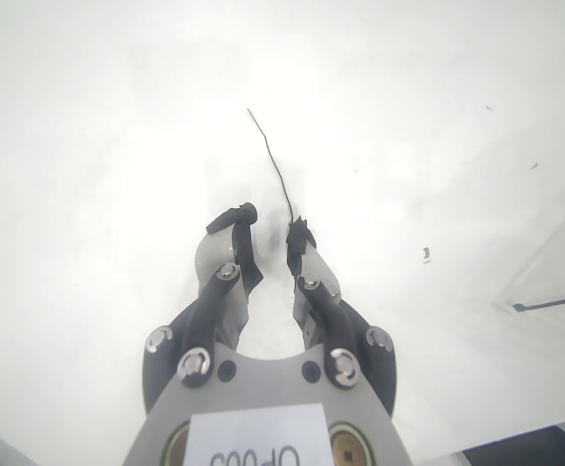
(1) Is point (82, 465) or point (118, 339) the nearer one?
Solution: point (118, 339)
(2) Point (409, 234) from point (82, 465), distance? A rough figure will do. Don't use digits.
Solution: forty-two centimetres
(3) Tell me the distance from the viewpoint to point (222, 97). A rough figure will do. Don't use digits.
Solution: twelve centimetres
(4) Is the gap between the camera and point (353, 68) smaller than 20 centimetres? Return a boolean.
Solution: true
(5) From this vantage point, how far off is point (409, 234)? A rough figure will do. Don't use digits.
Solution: thirteen centimetres
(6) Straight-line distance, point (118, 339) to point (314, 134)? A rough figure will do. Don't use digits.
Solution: twenty-three centimetres
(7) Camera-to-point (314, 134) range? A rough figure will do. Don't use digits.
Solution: twelve centimetres
